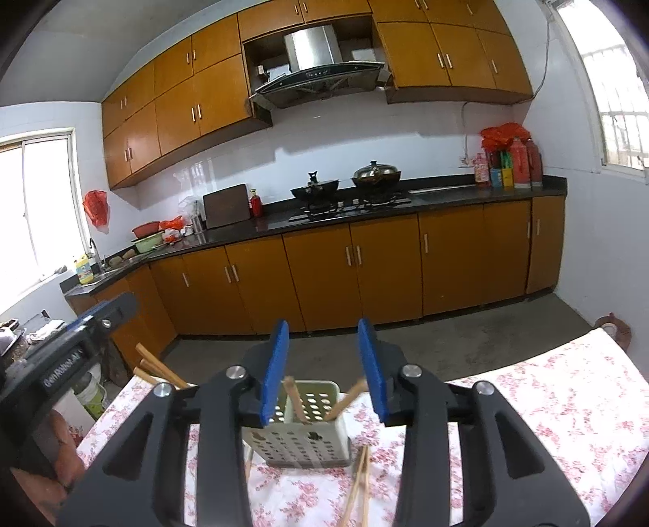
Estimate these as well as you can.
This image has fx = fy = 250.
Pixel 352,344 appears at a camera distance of 144.3 cm.
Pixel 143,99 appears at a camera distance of 126.7 cm.
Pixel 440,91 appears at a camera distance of 118.9 cm.
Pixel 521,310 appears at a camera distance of 125.2 cm.
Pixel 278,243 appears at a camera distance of 136.4 cm.
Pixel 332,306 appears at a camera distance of 147.5 cm.
